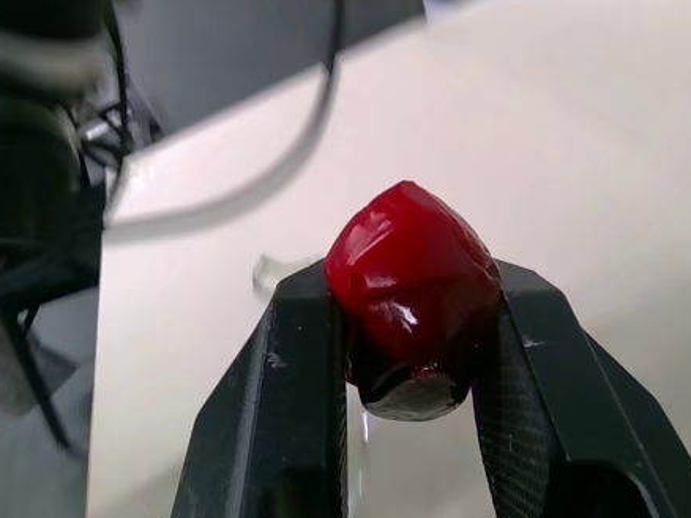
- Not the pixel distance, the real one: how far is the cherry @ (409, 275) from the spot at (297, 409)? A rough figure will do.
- 2 cm.
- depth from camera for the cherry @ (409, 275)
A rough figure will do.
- 7 cm.
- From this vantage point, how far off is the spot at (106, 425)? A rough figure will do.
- 35 cm.
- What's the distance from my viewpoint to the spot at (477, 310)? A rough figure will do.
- 8 cm.
